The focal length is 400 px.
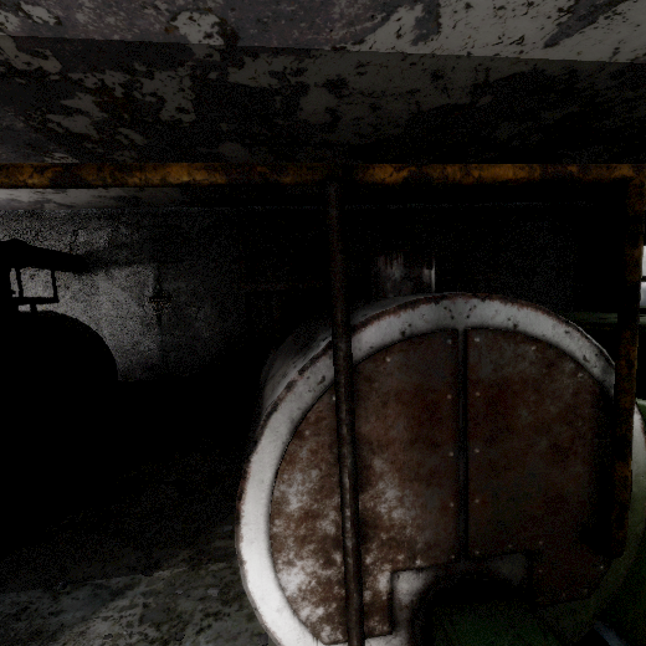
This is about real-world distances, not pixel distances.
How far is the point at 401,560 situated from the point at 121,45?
21.3ft

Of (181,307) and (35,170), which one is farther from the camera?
(181,307)

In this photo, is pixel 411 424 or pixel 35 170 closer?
pixel 35 170

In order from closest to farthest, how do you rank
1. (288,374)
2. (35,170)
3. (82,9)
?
(35,170) → (288,374) → (82,9)

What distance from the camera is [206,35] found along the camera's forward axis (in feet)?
16.6

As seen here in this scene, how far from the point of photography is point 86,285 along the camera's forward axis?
13.7m

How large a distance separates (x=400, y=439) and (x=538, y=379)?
1226 mm

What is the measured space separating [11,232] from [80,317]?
10.7 feet

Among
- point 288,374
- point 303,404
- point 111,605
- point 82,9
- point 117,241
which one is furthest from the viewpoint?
point 117,241

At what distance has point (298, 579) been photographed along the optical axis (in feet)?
9.77

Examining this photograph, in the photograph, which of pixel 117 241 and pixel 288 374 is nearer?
pixel 288 374

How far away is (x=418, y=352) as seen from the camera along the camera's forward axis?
9.78 feet

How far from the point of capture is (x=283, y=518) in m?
2.94

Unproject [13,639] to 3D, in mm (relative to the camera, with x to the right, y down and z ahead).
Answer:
(-3585, 3686, 4527)

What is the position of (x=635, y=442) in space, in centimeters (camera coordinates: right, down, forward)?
(274, 106, 330)

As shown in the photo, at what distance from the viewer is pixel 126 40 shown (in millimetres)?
5111

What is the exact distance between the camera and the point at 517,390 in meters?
3.09

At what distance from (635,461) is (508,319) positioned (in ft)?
5.91

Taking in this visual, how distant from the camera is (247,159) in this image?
30.9 ft

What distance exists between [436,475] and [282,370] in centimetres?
159

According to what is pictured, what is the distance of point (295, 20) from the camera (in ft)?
15.8

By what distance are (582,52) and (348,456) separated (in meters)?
6.50

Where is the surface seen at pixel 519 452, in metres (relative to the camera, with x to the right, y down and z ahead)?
(1.63, 1.08, 3.13)
